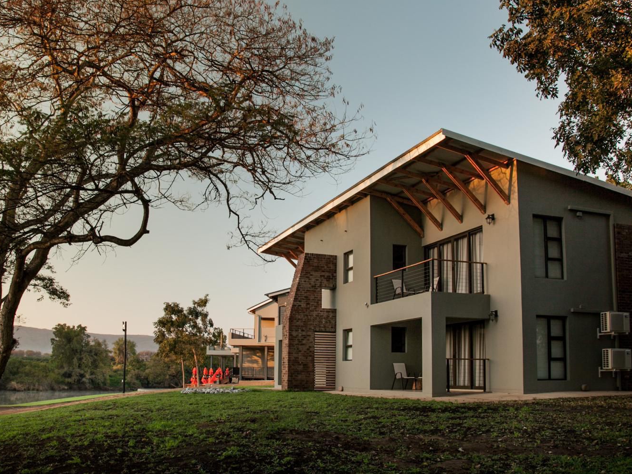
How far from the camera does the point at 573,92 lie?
10631 millimetres

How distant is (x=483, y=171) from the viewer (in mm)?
15791

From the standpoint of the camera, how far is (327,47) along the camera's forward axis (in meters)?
10.4

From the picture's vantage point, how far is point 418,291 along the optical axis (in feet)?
64.4

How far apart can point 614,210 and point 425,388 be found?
6875mm

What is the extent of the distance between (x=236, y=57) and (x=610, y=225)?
11.6 metres

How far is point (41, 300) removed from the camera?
2274 cm

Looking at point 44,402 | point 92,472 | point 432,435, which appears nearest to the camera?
point 92,472

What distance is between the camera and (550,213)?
627 inches

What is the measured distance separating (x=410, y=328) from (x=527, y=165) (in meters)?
7.19

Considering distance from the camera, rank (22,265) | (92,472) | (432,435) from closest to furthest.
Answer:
(92,472)
(432,435)
(22,265)

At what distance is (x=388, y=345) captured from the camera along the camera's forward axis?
2034 centimetres

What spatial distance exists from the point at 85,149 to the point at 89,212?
6.27 feet

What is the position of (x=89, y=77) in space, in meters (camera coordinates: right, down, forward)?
(-3.52, -2.48, 9.75)

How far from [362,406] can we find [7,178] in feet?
25.4

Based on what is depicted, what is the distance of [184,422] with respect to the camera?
1023cm

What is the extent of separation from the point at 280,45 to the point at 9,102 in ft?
15.1

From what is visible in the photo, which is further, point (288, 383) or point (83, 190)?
point (288, 383)

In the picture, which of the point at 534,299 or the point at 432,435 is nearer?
the point at 432,435

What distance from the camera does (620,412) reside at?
1033cm

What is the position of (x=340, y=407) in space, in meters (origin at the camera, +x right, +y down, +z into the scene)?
(0.46, 3.29, 12.28)

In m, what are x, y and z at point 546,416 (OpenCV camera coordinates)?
(3.59, 2.79, 9.97)

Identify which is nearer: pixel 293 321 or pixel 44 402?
pixel 293 321
